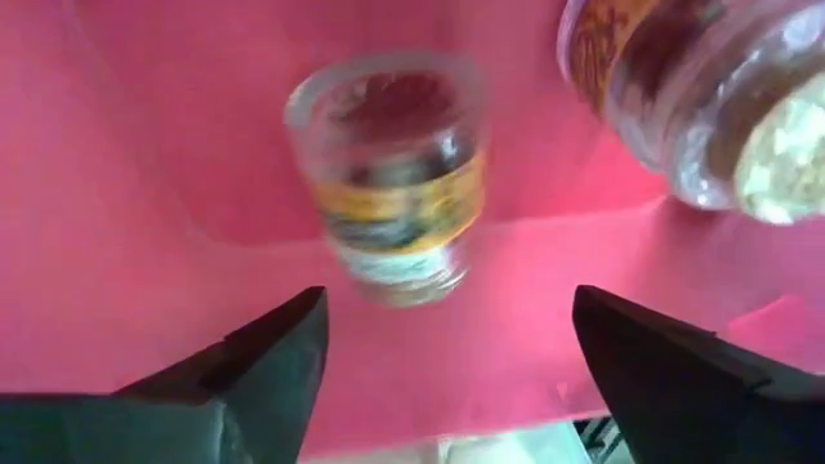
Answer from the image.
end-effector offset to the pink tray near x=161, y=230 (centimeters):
9 to the left, then 1 up, then 2 forward
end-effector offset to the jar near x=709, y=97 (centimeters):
4 to the right, then 5 up, then 2 back
